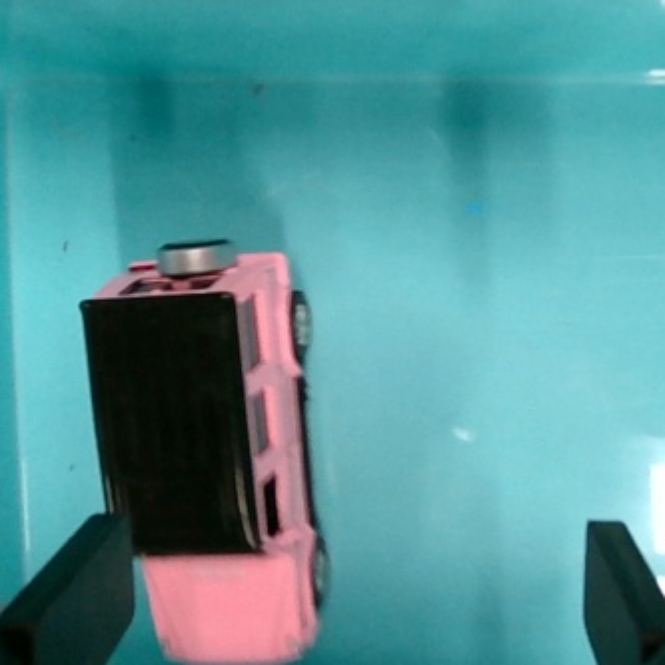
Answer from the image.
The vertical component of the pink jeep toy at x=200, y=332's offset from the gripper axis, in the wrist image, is 3.7cm up.
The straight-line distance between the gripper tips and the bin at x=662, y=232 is 12.7cm.
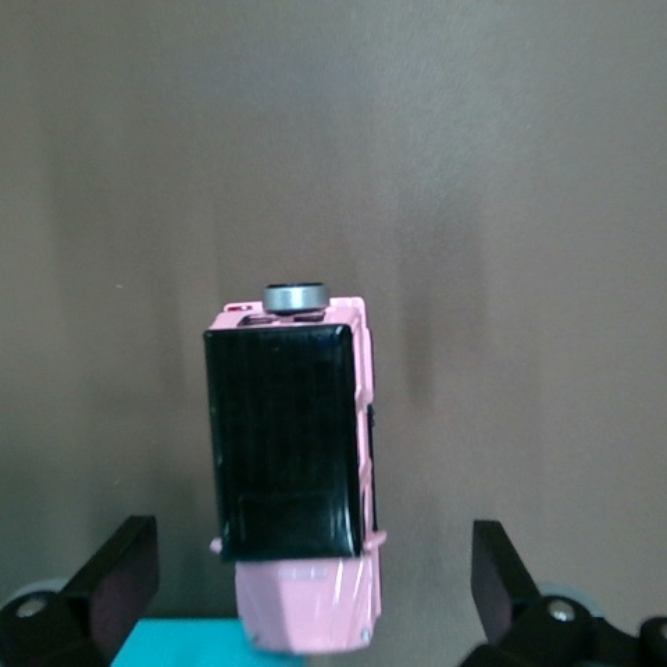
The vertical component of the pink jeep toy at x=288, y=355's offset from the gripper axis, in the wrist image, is 5.8cm up.
